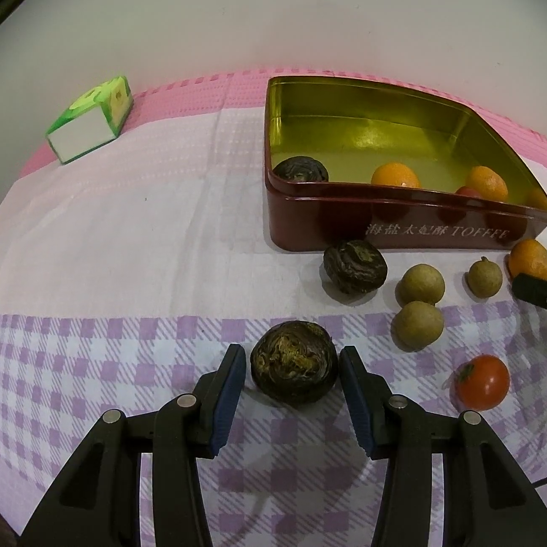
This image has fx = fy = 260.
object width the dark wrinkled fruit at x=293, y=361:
4cm.
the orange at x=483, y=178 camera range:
15cm.
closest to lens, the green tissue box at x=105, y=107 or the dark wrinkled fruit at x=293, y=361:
The dark wrinkled fruit.
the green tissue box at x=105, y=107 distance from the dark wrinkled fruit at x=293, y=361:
34cm.
